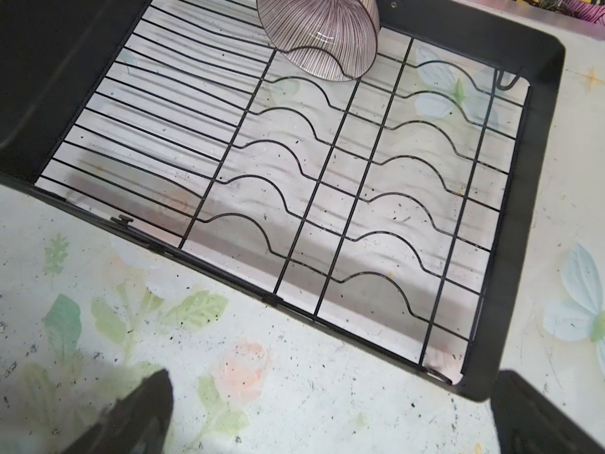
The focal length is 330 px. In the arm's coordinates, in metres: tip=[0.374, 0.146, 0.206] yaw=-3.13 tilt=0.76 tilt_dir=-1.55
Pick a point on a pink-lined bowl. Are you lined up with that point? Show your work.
Pink-lined bowl: pixel (315, 0)
Going straight down, the gripper lands at: (333, 336)
Offset right in the picture ~ -0.014 m
Offset up in the picture ~ 0.281 m
Picture right, in the arm's axes = (cos(yaw), sin(yaw)) = (cos(-3.13), sin(-3.13)) = (-1.000, -0.012)
Picture up, in the arm's axes = (-sin(yaw), cos(yaw)) = (0.012, -1.000)
Move = offset right * picture right + offset up * picture up = -0.014 * (-1.000, -0.012) + 0.281 * (0.012, -1.000) = (0.017, -0.281) m
New position = tip + move = (0.374, 0.146) + (0.017, -0.281) = (0.391, -0.135) m
Distance to move = sqrt(0.017**2 + (-0.281)**2) = 0.282 m
Lined up (within 0.02 m)? 0.282 >= 0.02, so no
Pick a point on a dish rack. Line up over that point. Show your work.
Dish rack: pixel (172, 99)
Going straight down, the gripper lands at: (333, 336)
Offset right in the picture ~ -0.161 m
Offset up in the picture ~ 0.213 m
Picture right, in the arm's axes = (cos(yaw), sin(yaw)) = (cos(-3.13), sin(-3.13)) = (-1.000, -0.012)
Picture up, in the arm's axes = (-sin(yaw), cos(yaw)) = (0.012, -1.000)
Move = offset right * picture right + offset up * picture up = -0.161 * (-1.000, -0.012) + 0.213 * (0.012, -1.000) = (0.164, -0.211) m
New position = tip + move = (0.374, 0.146) + (0.164, -0.211) = (0.538, -0.065) m
Distance to move = sqrt(0.164**2 + (-0.211)**2) = 0.267 m
Lined up already (within 0.02 m)? 0.267 >= 0.02, so no
